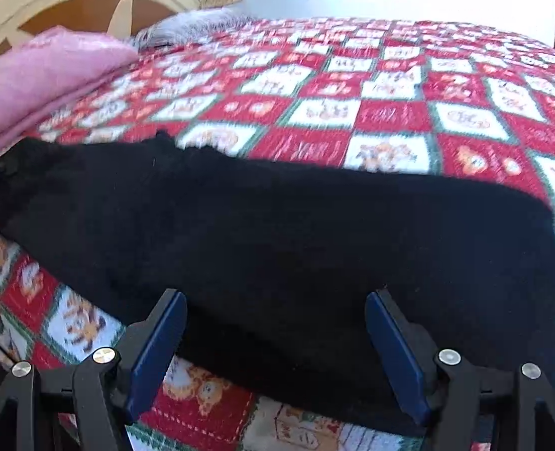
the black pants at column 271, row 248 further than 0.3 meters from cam no
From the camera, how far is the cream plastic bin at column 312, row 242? I don't see the cream plastic bin anywhere in the frame.
